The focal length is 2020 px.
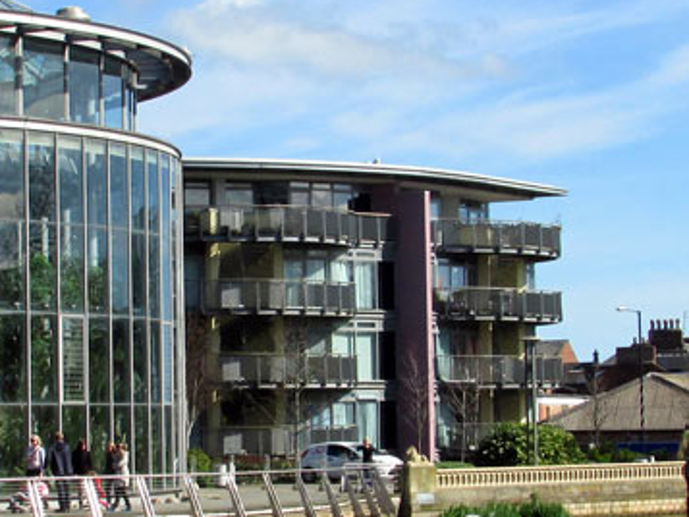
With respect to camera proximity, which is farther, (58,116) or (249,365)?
(249,365)

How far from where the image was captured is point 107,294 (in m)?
44.0

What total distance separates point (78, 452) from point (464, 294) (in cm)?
3533

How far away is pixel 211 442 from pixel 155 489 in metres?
22.2

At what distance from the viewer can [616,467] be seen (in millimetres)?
55940

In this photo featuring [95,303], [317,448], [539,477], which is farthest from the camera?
[317,448]

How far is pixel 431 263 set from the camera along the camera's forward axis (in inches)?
2936

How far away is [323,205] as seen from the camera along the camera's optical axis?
240 feet

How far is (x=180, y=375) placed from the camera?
48090 millimetres

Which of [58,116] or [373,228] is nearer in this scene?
[58,116]

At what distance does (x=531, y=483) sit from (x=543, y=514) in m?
2.08

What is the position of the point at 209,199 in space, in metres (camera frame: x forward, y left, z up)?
(70.52, 4.72, 2.06)

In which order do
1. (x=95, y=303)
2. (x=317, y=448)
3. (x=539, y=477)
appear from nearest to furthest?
(x=95, y=303) < (x=539, y=477) < (x=317, y=448)

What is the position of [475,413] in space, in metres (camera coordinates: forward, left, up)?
(75.53, -4.82, -5.75)

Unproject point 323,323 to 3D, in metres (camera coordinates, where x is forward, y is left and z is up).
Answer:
(71.78, 0.76, -2.29)

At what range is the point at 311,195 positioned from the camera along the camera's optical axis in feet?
238

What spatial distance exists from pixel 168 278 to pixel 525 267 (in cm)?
3400

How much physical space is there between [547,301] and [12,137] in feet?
125

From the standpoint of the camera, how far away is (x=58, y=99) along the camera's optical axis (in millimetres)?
44292

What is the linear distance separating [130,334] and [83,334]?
1647 millimetres

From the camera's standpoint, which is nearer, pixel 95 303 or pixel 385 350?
pixel 95 303

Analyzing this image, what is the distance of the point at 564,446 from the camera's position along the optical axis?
62624mm

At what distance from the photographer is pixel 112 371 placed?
145 feet
